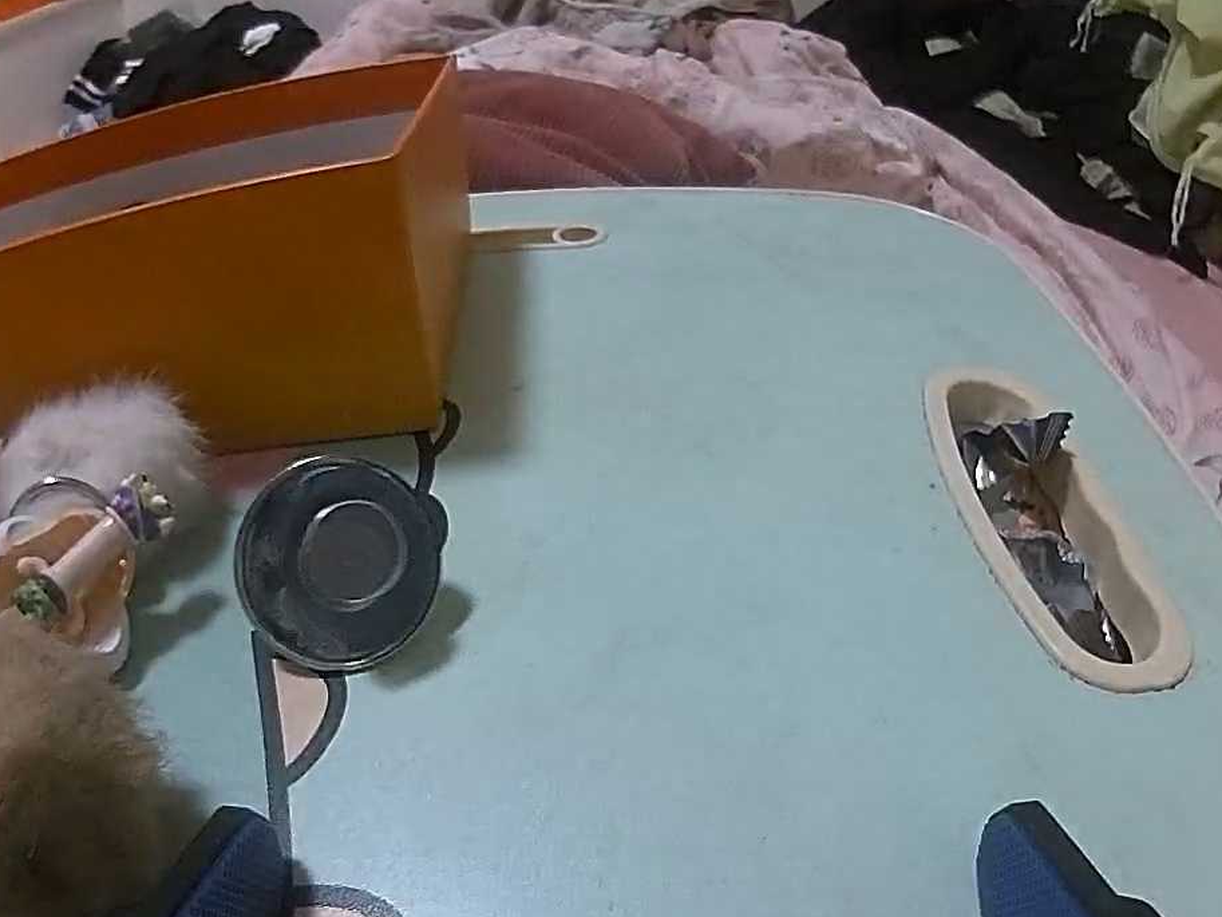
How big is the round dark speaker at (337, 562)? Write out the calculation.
Actual size: about 3.8 cm
Edges: (307, 669), (367, 461)
Size in pixels = sqrt((367 - 307)^2 + (669 - 461)^2) = 216 px
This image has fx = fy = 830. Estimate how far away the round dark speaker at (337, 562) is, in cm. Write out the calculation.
Distance = focal length * actual size / size in pixels = 830 * 3.8 / 216 = 14.6 cm
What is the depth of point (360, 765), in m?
0.125
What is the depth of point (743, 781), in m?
0.123
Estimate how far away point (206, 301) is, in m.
0.154
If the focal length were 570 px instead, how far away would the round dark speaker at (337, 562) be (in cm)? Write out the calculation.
Distance = focal length * actual size / size in pixels = 570 * 3.8 / 216 = 10.0 cm
